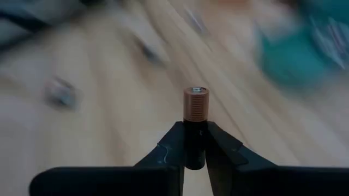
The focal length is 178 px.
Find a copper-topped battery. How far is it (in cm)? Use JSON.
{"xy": [195, 104], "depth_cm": 9.5}
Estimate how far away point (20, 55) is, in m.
0.463
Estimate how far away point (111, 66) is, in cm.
35.7
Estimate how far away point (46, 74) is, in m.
0.395
